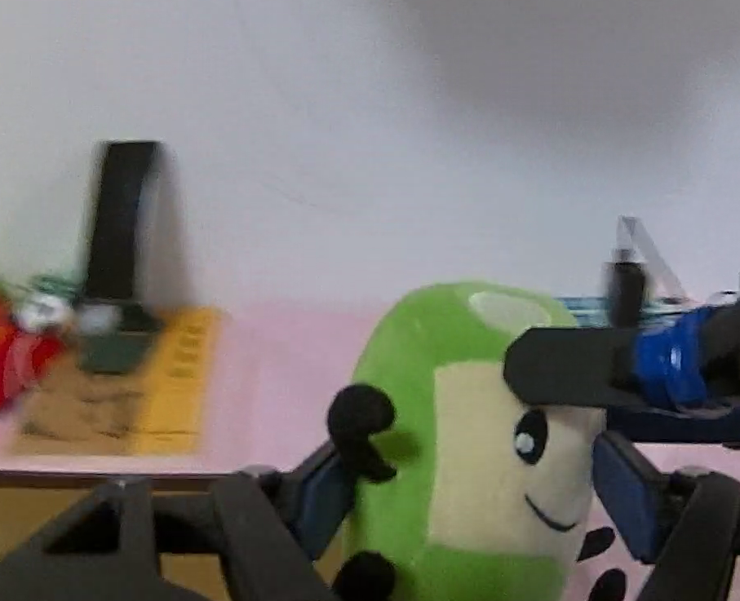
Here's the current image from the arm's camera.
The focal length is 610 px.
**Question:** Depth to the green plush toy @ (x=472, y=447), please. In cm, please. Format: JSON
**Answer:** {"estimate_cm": 12.5}

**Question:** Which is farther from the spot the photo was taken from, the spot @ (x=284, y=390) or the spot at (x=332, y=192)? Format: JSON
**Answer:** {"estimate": "spot at (x=332, y=192)"}

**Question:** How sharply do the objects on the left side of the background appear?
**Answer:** They appear blurred.

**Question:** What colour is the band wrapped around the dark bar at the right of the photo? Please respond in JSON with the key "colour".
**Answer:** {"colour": "blue"}

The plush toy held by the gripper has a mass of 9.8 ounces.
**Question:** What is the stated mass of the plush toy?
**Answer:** 9.8 ounces

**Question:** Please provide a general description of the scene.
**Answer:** A plush toy with a smiling face is positioned between the dark jaws of a gripper in the foreground. Behind it is a pink surface holding a yellow and brown item, a dark upright object and a partly visible red object. A plain, pale wall fills the background.

